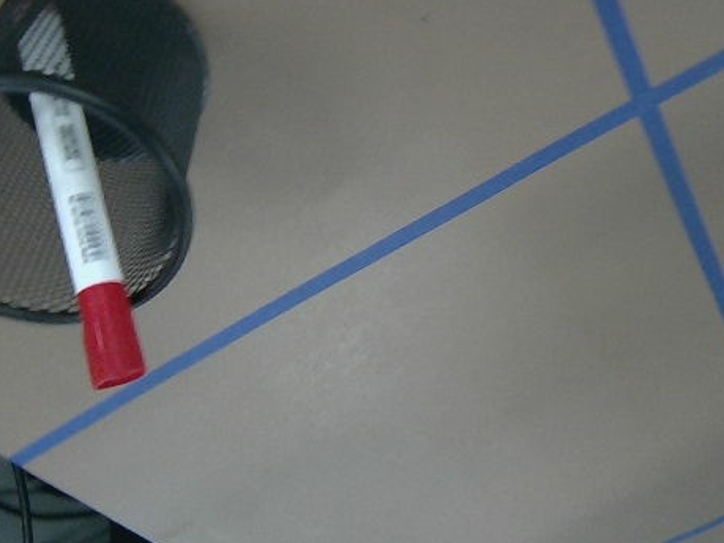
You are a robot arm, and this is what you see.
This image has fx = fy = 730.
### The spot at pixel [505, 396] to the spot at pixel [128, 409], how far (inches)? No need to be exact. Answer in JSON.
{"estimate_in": 9}

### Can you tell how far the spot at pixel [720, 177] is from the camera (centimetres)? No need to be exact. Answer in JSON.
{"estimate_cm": 36}

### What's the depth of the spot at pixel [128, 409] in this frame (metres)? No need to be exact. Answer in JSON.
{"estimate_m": 0.44}

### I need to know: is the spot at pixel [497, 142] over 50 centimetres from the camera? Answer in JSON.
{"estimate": false}

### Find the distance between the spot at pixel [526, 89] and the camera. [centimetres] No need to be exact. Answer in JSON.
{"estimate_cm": 32}

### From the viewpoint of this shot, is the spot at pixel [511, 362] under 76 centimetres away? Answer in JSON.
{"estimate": true}

